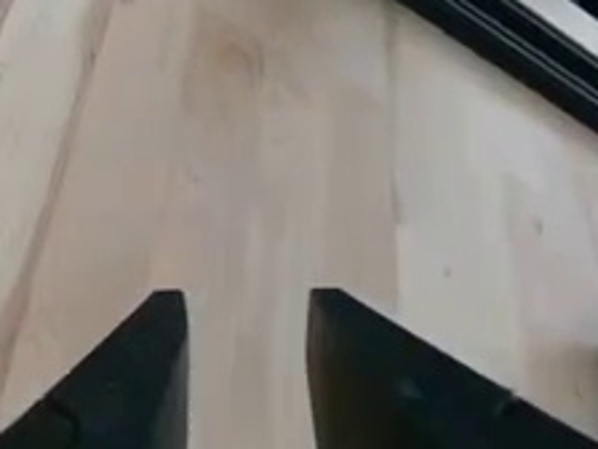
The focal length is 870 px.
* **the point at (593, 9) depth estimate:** 126 inches
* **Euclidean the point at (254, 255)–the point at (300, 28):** 7 inches
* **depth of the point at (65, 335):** 12 inches
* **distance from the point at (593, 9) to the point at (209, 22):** 118 inches
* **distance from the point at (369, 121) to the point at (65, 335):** 10 inches
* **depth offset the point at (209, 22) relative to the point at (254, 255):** 3 inches
